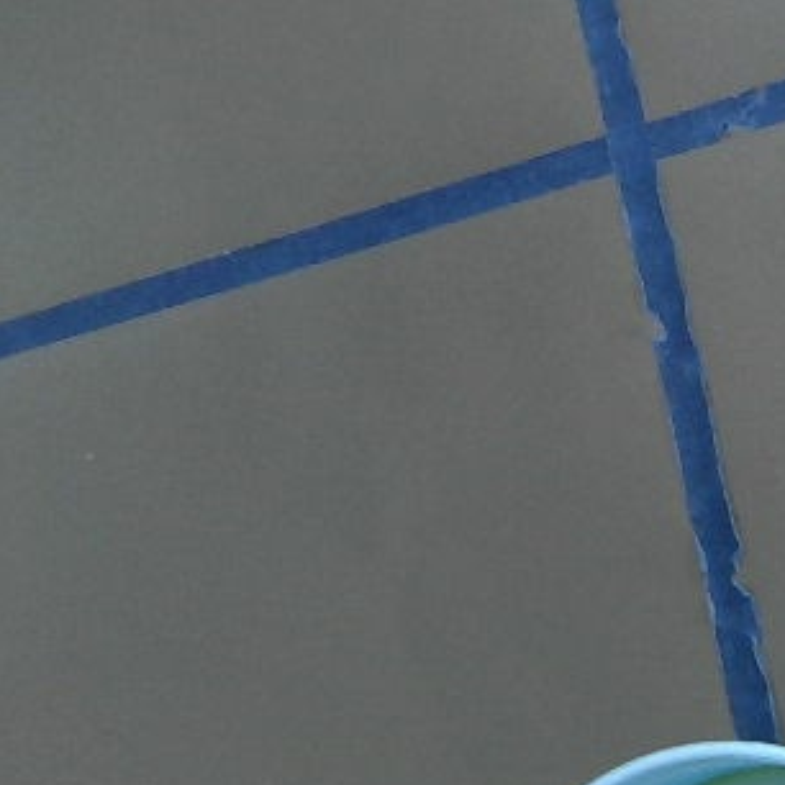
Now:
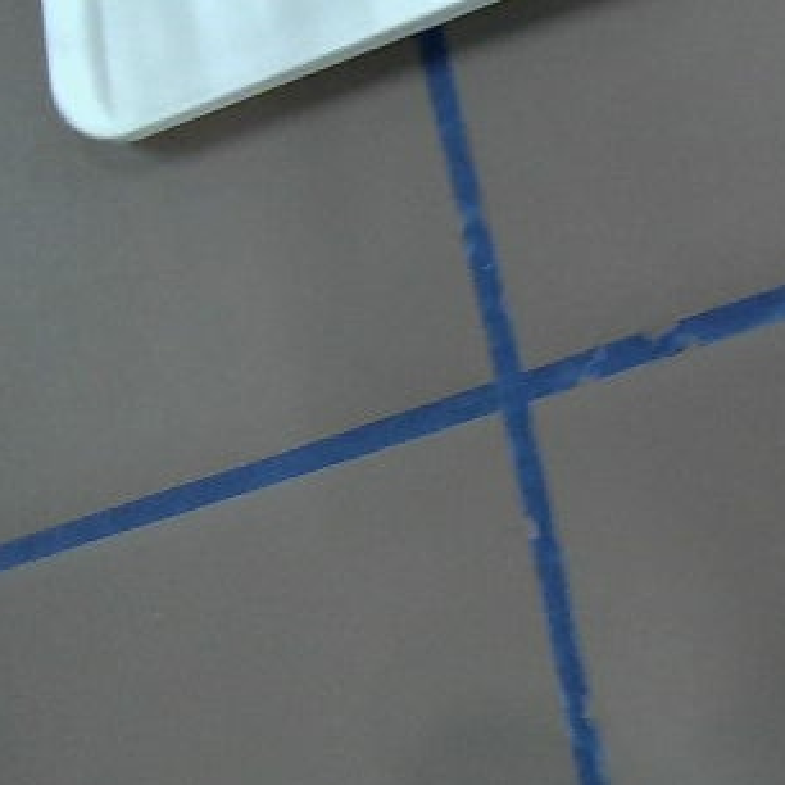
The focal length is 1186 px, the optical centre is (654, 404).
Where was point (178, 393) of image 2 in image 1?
[140, 163]
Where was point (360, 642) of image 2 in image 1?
[394, 491]
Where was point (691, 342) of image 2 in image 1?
out of view
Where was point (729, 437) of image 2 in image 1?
out of view
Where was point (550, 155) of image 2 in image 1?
out of view
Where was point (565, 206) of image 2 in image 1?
out of view
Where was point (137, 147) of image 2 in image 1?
out of view
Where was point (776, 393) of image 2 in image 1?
out of view
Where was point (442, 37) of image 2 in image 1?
out of view
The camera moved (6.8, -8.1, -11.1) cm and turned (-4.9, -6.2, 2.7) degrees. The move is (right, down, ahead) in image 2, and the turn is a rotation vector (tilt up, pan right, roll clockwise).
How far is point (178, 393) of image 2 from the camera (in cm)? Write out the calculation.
Match in image 1: (140, 163)
Lens distortion: small
With the camera's turn undone = (140, 163) rotated by (4.9, 6.2, -2.7) degrees = (265, 89)
Parallax in y = 89 − 393 = -304 px
Pixels from centre = 89 − 404 = -315 px
Depth = (focal length × move down − pixels from centre × move ahead) ÷ parallax = (1186 × (-8.1) − (-315) × (-11.1)) ÷ (-304) = (-9606.6 − 3496.5) ÷ (-304) = -13103.1 ÷ (-304) = 43.1 cm
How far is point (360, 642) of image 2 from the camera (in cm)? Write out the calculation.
Match in image 1: (394, 491)
Lens distortion: small
With the camera's turn undone = (394, 491) rotated by (4.9, 6.2, -2.7) degrees = (528, 398)
Parallax in y = 398 − 642 = -244 px
Pixels from centre = 398 − 404 = -6 px
Depth = (focal length × move down − pixels from centre × move ahead) ÷ parallax = (1186 × (-8.1) − (-6) × (-11.1)) ÷ (-244) = (-9606.6 − 66.6) ÷ (-244) = -9673.2 ÷ (-244) = 39.6 cm
